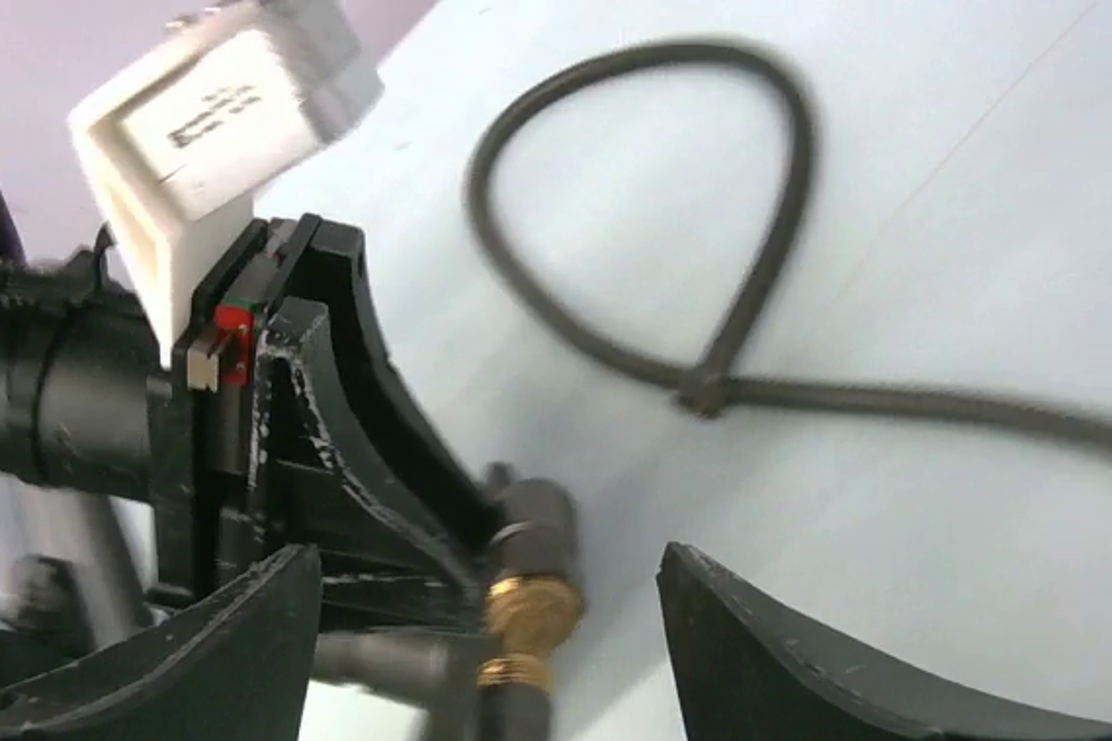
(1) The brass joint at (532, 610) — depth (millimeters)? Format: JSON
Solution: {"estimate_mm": 204}
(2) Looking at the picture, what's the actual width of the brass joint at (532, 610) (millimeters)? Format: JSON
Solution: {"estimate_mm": 25}
